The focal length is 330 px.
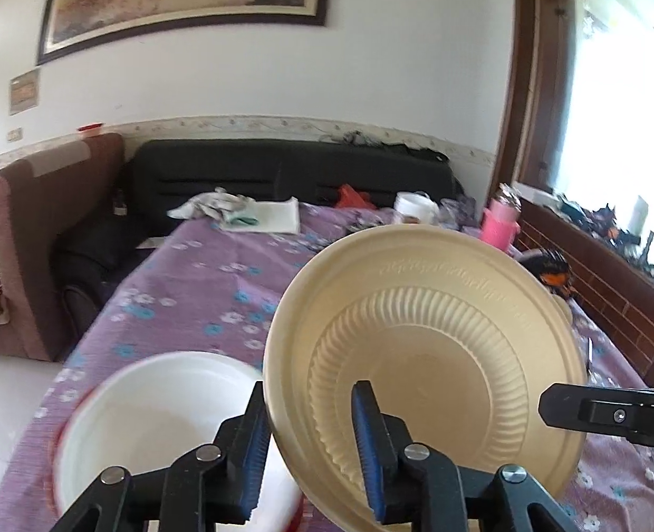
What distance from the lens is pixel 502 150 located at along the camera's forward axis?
165.1 centimetres

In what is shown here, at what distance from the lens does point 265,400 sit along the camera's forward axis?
0.335 ft

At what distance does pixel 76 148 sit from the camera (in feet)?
3.75

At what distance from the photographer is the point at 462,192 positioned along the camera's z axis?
6.069 ft

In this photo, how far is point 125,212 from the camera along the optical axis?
4.698 ft

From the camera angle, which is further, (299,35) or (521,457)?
(299,35)

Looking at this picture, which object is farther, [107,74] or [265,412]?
[107,74]

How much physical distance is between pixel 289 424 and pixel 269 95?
190.7cm

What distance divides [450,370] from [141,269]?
497mm

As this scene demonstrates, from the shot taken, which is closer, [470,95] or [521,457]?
[521,457]

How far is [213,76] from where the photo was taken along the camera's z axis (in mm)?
1562

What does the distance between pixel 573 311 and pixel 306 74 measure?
172.7 centimetres

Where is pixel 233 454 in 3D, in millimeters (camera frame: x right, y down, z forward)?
(-25, 50, 74)

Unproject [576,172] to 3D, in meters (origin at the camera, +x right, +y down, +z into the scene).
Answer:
(1.390, -0.570, 1.364)

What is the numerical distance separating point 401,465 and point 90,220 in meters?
1.68

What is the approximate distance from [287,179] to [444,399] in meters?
1.59

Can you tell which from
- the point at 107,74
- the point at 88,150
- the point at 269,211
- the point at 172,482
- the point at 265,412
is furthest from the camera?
the point at 107,74

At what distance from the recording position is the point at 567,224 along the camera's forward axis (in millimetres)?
1111

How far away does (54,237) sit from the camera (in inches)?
41.53

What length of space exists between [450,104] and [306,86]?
2.910ft

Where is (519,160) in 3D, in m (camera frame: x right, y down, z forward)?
(1.114, -0.644, 1.584)

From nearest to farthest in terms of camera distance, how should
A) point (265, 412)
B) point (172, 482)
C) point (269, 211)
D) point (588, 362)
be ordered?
point (172, 482) → point (265, 412) → point (588, 362) → point (269, 211)

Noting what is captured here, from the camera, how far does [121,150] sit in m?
1.56
